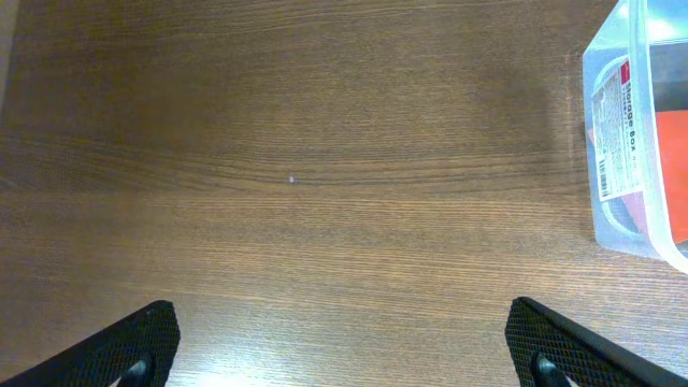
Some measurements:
Pick the farther one: pixel [66, 70] or pixel [591, 326].
=> Pixel [66, 70]
Which of pixel [516, 305] and pixel [23, 359] is at the front, depth-wise?
=> Pixel [516, 305]
Camera-to-pixel [612, 259] range in inches?
=> 10.5 in
how far away is pixel [167, 253] from the camera in this shot
Measure in inches.
=> 14.2 in
Tell me the distance from the camera to pixel [512, 274]. Measure in inches.
=> 11.1 in
Distance, pixel [23, 359] to pixel [66, 70] in inches?
=> 13.5 in
